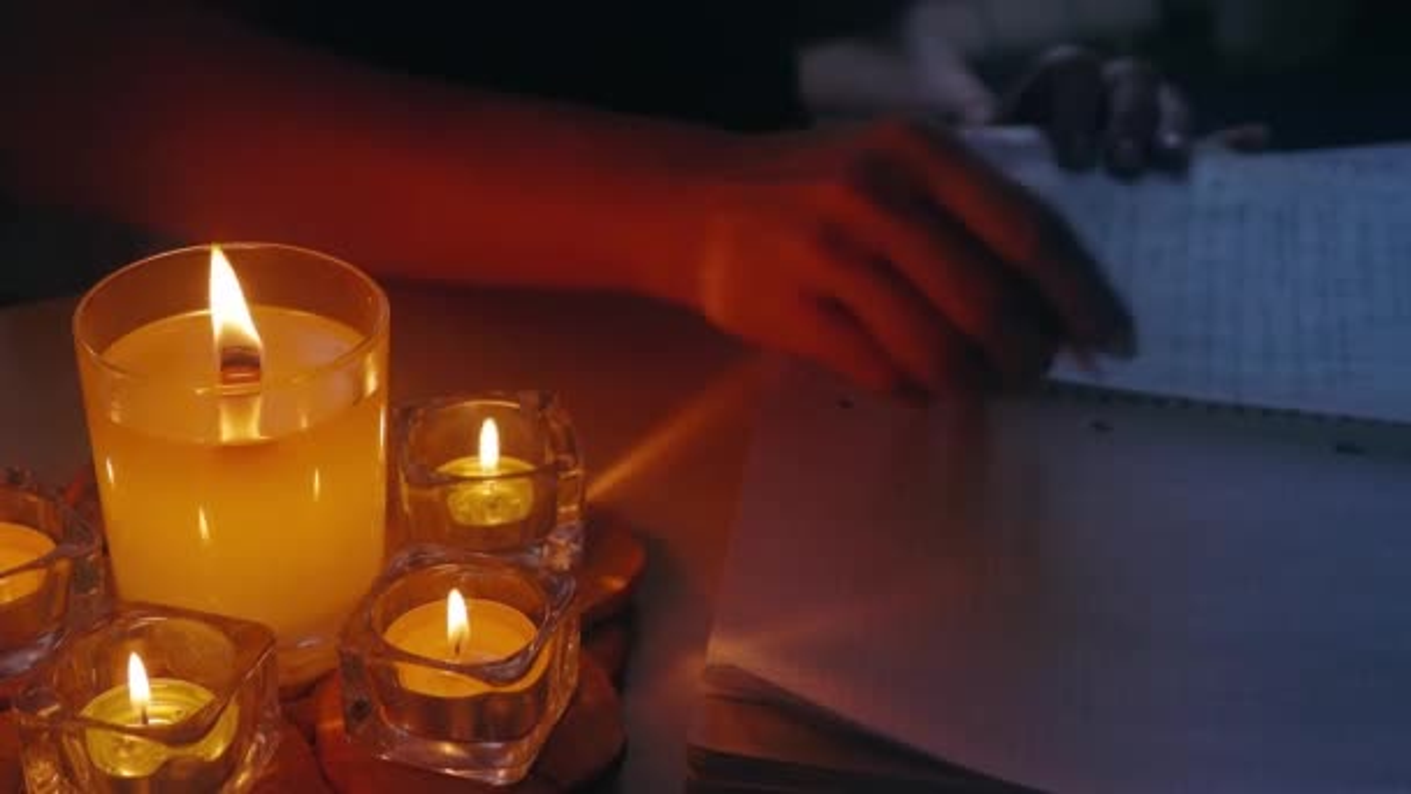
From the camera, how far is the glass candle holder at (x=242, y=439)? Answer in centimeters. roughly 54.3 cm
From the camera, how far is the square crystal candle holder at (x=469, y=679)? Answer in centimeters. roughly 54.0 cm
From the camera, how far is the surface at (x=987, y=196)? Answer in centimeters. roughly 64.6 cm
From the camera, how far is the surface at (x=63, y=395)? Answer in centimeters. roughly 69.2 cm
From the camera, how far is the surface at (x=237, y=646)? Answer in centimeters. roughly 53.6 cm
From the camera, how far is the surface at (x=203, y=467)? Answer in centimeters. roughly 54.5 cm
